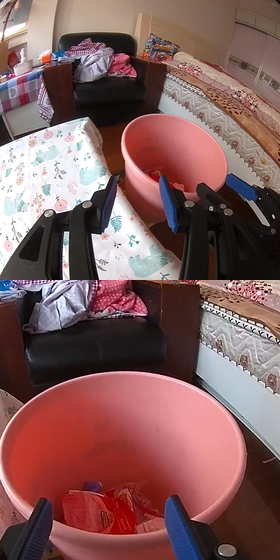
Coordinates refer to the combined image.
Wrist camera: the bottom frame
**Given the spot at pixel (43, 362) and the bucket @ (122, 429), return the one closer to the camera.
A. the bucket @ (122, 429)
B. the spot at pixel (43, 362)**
A.

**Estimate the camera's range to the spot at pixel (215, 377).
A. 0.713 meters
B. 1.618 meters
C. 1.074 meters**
C.

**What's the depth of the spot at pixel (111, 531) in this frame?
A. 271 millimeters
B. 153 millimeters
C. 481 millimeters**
A.

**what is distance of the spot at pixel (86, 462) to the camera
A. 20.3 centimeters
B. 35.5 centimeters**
B.

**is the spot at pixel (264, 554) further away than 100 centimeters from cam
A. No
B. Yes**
A.

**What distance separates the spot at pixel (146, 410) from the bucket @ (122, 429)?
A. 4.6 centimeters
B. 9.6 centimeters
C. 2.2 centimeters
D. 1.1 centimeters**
A.

